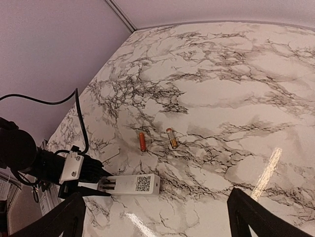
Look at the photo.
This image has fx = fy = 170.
Pixel (14, 102) lies at roughly 562 millimetres from the camera.
The remote seen at (130, 184) is at a depth of 283 millimetres.
Pixel (121, 201) is at a depth of 305 millimetres.
